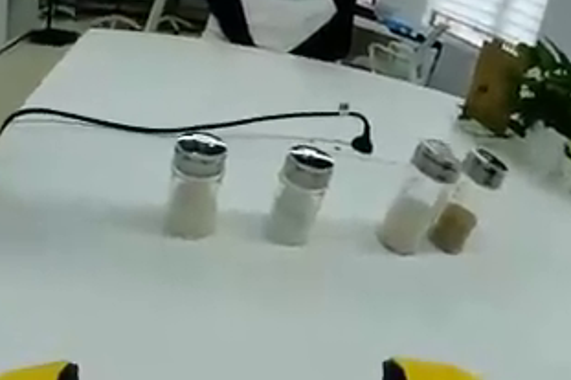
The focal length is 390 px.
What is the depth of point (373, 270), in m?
0.371
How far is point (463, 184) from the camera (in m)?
0.386
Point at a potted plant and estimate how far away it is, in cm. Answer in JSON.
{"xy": [555, 116], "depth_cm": 72.4}
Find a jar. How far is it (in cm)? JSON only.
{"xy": [419, 201], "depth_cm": 36.7}
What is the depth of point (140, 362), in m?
0.242
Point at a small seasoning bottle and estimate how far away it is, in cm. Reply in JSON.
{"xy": [199, 153], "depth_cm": 31.3}
